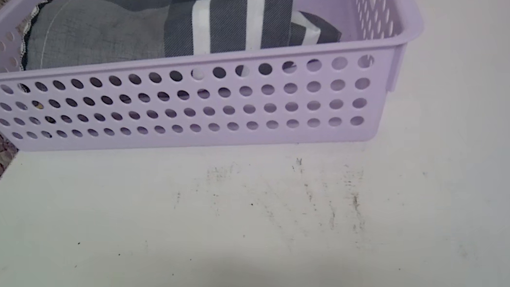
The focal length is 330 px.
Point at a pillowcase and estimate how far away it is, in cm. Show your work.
Position in the image: (166, 19)
Endpoints: (26, 29), (292, 5)
Size in the image = √((292 − 26)² + (29 − 5)²) = 267 px
Real size ≈ 21.4 cm
Distance from the camera = focal length × real size ÷ size in the image = 330 × 21.4 ÷ 267 = 26.4 cm
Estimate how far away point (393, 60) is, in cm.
18.7
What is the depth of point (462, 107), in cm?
25.1
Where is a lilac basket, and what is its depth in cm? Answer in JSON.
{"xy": [175, 110], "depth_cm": 23.5}
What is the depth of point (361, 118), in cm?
22.3
